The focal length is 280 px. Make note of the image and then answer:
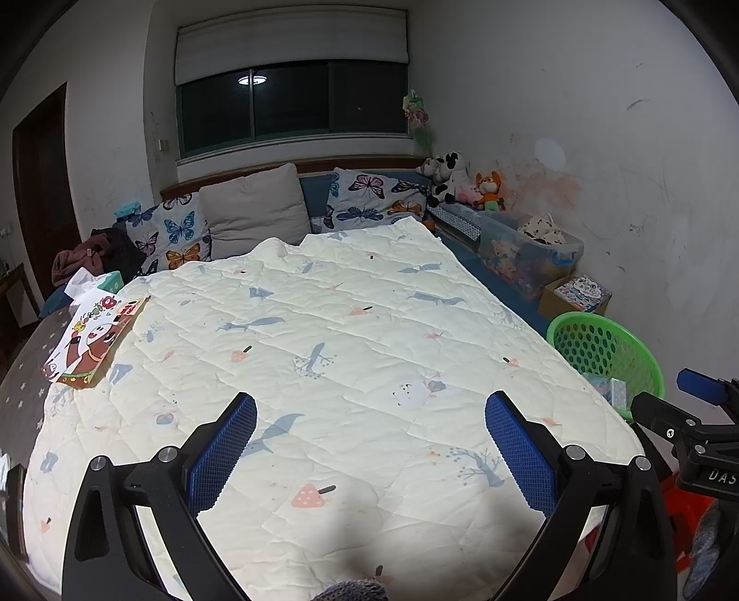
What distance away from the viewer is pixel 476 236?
129.6cm

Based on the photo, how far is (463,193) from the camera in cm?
147.2

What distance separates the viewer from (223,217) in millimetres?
1389

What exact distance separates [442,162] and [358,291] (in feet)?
5.19

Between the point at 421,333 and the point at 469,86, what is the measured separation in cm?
178.0

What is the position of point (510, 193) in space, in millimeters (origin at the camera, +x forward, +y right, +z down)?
(1283, 752, -642)

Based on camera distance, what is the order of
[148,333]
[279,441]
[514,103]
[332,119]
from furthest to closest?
[332,119]
[514,103]
[148,333]
[279,441]

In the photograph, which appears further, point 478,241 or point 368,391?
point 478,241

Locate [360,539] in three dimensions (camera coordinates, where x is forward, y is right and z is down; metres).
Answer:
(0.165, -0.007, 0.168)

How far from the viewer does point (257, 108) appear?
5.879 ft

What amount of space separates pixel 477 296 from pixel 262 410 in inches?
14.10

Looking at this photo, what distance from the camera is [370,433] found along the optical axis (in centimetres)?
24.8

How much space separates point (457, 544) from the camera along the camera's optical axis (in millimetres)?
155

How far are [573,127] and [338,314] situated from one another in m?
1.24

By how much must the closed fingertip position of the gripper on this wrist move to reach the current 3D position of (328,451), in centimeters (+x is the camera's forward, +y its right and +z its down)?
(10.1, -3.6, 8.7)

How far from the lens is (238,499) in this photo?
185mm

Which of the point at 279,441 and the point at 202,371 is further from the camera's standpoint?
the point at 202,371

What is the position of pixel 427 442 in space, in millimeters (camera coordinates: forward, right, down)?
(237, 54, 116)

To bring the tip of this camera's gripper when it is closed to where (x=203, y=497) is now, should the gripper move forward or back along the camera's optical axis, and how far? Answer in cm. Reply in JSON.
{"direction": "back", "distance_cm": 7.5}

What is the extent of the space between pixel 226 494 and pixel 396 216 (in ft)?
5.14

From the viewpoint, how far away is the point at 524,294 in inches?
39.72

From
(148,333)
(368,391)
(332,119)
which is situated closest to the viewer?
(368,391)

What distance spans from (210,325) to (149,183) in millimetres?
1755

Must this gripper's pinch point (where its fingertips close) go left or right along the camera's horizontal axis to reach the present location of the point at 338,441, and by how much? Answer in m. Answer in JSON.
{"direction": "left", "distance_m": 0.028}

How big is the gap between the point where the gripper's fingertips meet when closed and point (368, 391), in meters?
0.17

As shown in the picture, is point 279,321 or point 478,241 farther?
point 478,241

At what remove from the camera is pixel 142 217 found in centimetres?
122.8
